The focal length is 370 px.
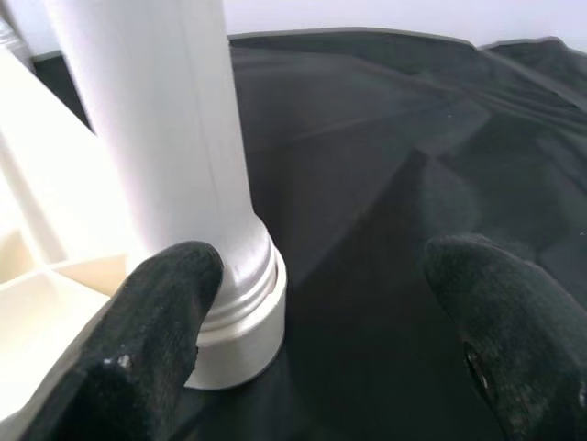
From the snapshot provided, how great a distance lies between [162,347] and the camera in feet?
0.213

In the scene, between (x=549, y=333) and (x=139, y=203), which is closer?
(x=549, y=333)

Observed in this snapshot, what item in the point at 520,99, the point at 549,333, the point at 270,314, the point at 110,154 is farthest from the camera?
the point at 520,99

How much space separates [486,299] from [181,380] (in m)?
0.064

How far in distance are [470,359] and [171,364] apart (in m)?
0.067

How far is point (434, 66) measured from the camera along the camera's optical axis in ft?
1.346

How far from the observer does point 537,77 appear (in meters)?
0.409

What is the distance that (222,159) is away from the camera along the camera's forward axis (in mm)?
92

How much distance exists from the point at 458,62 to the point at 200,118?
1.386ft

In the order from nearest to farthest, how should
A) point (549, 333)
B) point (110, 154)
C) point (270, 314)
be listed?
point (549, 333)
point (110, 154)
point (270, 314)

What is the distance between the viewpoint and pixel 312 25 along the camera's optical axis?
0.411 m

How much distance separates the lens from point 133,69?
0.239 ft

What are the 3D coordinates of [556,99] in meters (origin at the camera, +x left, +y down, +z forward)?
(-0.266, -0.118, 0.372)

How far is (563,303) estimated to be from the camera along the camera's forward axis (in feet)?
0.214

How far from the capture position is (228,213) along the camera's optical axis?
10.5cm

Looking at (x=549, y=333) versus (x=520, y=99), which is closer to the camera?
(x=549, y=333)

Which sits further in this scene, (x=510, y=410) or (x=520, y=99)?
(x=520, y=99)

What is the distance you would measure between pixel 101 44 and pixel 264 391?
0.114 meters

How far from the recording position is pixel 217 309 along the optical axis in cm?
10.8

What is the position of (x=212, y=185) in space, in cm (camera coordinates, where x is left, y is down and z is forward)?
(2.1, -0.8, 9.6)

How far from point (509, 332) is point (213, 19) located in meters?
0.083

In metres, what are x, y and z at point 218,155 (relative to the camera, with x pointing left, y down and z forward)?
(0.018, -0.015, 0.091)
